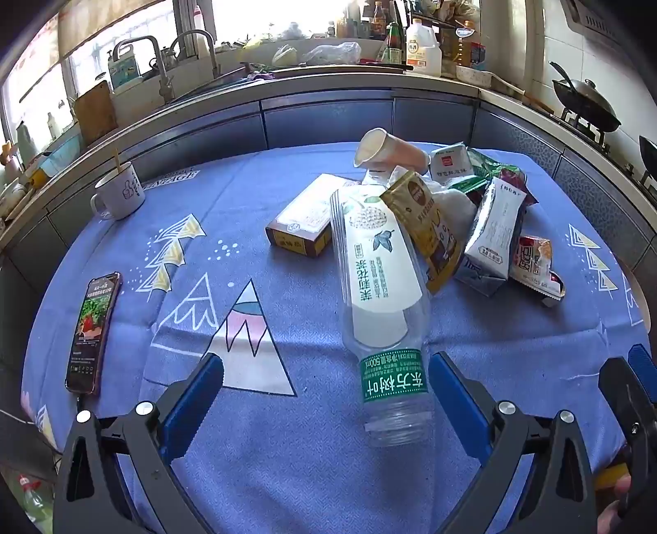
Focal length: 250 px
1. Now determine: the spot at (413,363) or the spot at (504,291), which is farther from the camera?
The spot at (504,291).
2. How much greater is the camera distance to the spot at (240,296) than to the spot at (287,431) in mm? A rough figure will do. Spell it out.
Seventy-three millimetres.
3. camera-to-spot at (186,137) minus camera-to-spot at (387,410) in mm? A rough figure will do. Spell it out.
Three hundred sixty-three millimetres.
